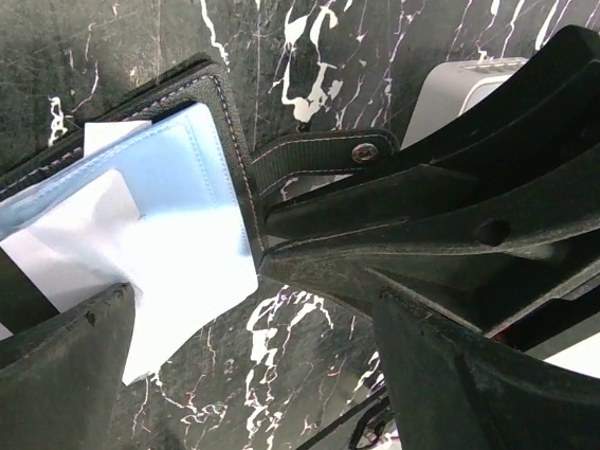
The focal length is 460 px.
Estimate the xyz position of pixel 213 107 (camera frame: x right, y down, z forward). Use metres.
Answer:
(-0.027, -0.036, 0.139)

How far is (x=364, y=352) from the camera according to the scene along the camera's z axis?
0.373m

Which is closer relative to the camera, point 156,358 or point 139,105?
point 139,105

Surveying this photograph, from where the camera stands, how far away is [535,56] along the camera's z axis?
0.151 m

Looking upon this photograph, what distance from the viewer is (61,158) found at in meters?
0.115

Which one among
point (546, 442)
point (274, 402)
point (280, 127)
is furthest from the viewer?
point (274, 402)

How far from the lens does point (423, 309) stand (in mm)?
120

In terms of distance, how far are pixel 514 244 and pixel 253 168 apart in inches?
3.46

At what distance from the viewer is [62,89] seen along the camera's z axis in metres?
0.108

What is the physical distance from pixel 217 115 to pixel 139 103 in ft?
0.086

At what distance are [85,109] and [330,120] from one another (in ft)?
0.326

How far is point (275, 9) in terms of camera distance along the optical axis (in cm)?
14.0

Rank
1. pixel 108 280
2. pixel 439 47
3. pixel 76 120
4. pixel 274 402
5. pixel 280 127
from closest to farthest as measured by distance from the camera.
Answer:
pixel 76 120 < pixel 108 280 < pixel 280 127 < pixel 439 47 < pixel 274 402

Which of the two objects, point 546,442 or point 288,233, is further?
point 288,233

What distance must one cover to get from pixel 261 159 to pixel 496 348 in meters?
0.105

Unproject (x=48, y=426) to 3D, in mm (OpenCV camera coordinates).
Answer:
(-50, 40, 85)

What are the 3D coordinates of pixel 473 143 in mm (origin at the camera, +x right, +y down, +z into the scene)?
(56, -26, 154)

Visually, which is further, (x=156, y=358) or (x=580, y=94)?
(x=156, y=358)

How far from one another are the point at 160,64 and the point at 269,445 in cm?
30.6

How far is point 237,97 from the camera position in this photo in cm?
14.7

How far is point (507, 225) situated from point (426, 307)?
0.033 m

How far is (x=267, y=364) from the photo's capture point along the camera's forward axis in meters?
0.266

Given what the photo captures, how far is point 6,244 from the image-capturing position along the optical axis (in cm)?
11.2
